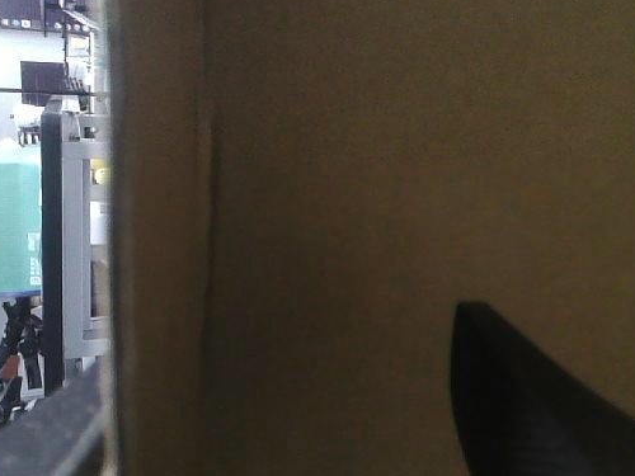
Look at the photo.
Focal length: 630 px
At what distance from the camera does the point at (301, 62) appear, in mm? Maybe 139 mm.
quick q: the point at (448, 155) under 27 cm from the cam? yes
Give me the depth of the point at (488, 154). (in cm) Estimated at 15.3 cm.
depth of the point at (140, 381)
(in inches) About 3.6 in.
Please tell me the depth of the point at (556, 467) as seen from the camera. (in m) 0.076 m, roughly.
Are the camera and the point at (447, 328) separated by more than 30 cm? no
